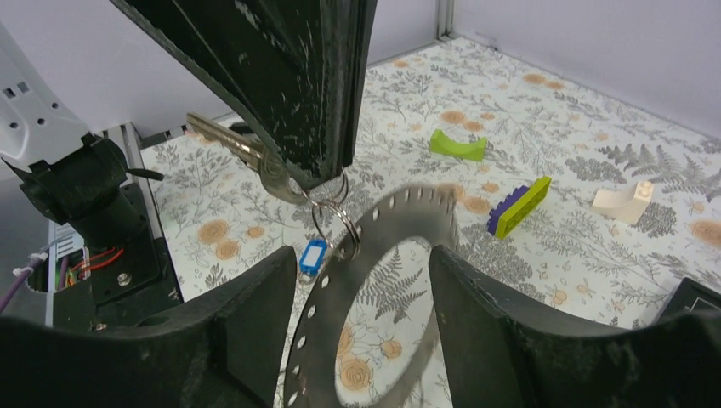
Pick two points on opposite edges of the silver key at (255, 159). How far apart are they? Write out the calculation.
Actual size ≈ 4.6 cm
Edges: (207, 118), (306, 202)
Size in the image = √((306 - 207)² + (202 - 118)²) = 130 px
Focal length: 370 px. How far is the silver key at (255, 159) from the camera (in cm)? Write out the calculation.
Distance from the camera = focal length × actual size / size in the image = 370 × 4.6 / 130 = 13.1 cm
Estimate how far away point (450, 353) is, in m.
0.11
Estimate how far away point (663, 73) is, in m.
0.56
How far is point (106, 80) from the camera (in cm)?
61.6
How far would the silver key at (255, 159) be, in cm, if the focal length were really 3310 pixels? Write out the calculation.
Distance from the camera = focal length × actual size / size in the image = 3310 × 4.6 / 130 = 117.1 cm
